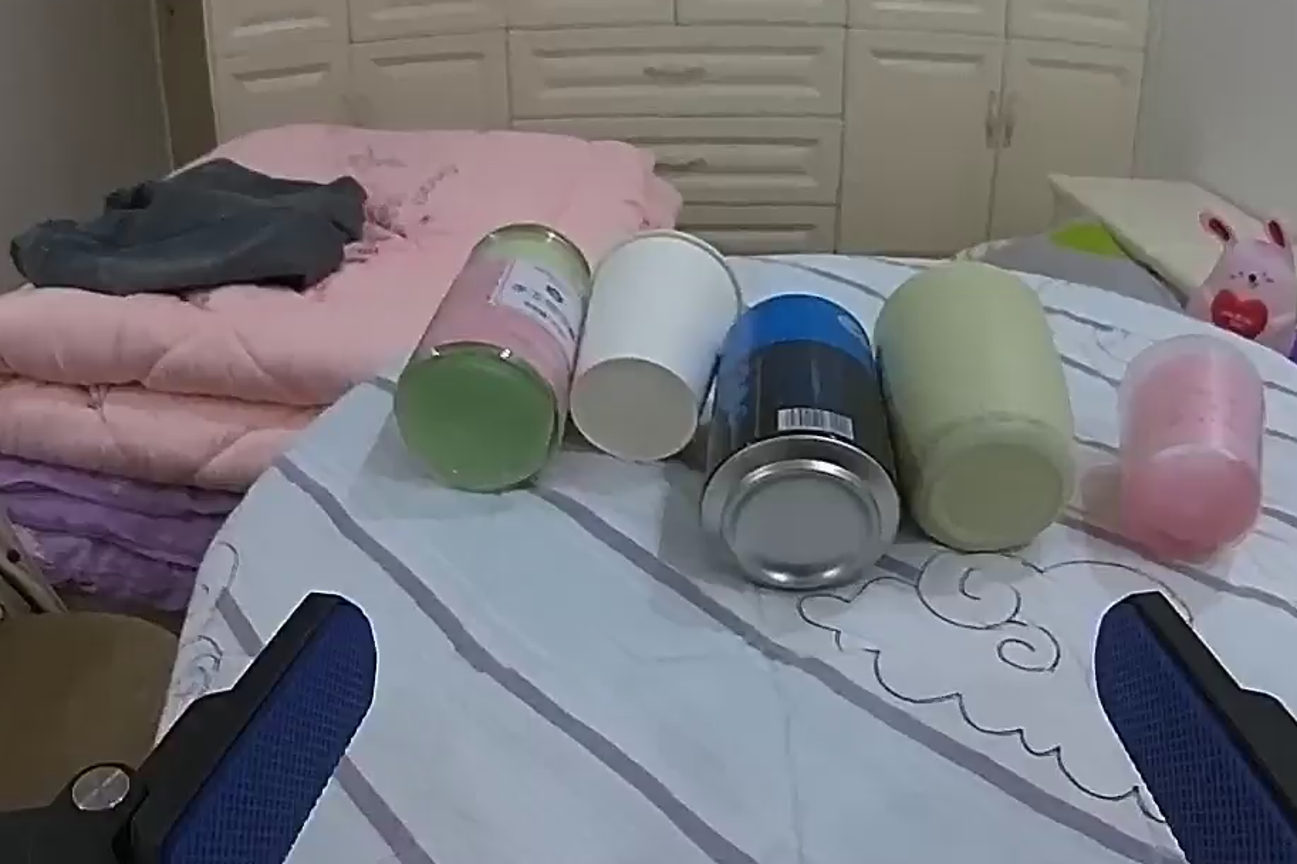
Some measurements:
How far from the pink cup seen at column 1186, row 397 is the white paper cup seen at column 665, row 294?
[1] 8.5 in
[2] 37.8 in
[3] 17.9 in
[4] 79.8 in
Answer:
[1]
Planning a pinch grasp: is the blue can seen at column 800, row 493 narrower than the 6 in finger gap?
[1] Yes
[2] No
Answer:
[1]
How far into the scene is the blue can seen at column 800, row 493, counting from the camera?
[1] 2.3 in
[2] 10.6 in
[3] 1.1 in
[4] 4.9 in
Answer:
[2]
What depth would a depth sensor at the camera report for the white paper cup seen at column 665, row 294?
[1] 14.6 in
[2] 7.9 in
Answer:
[1]
